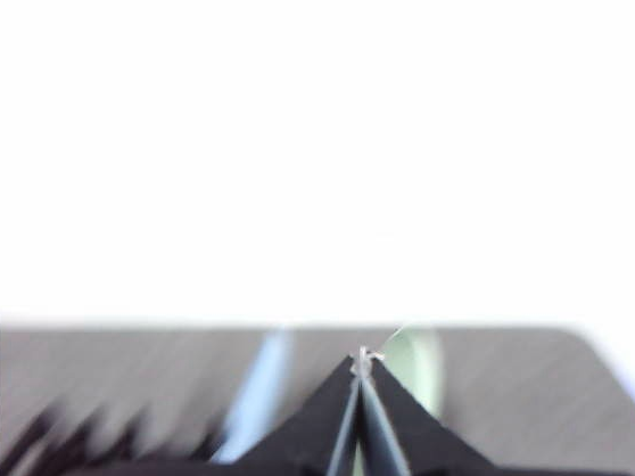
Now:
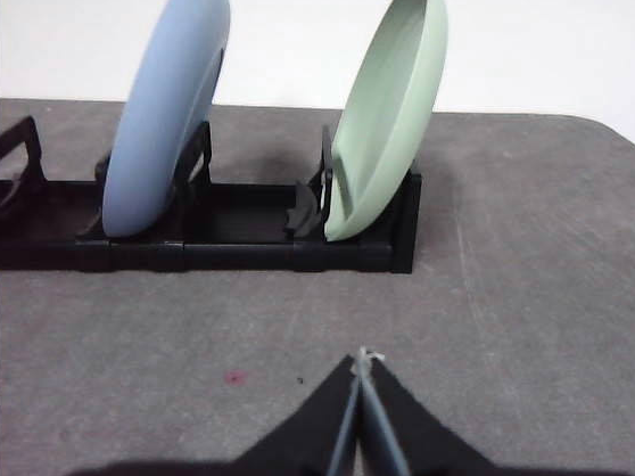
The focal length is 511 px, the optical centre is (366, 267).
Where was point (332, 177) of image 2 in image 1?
hidden
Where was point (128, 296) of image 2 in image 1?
out of view
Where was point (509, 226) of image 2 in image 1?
out of view
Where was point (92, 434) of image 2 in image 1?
out of view
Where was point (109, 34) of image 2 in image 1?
[197, 270]
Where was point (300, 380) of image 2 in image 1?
out of view
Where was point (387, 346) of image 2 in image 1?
out of view
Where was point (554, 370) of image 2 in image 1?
out of view
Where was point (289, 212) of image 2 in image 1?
hidden
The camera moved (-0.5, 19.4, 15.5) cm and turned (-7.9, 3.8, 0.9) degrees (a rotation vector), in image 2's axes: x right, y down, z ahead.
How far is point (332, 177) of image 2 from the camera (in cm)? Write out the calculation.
Match in image 1: hidden, so can't triangulate
Estimated depth ≈ 44.2 cm
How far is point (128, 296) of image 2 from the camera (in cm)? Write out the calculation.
Match in image 1: out of view, so can't triangulate
Estimated depth ≈ 34.6 cm
